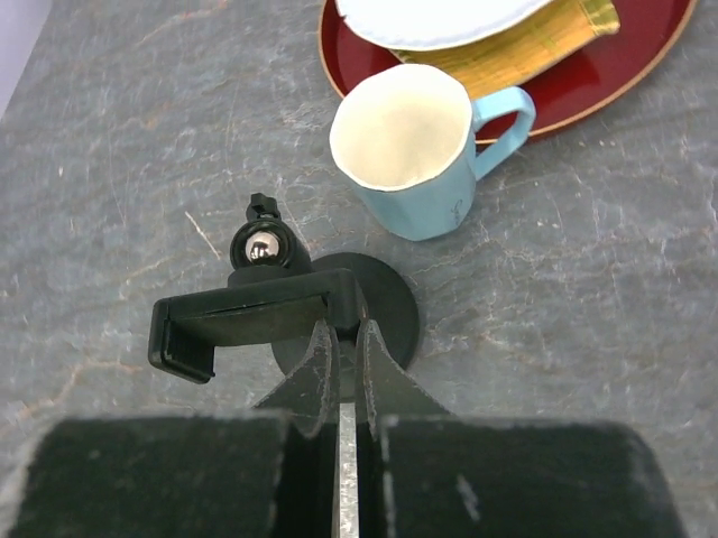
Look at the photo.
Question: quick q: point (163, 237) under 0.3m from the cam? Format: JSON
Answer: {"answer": false}

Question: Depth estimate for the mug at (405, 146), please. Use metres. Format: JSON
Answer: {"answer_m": 0.244}

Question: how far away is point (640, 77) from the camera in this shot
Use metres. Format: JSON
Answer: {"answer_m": 0.300}

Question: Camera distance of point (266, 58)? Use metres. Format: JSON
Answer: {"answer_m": 0.456}

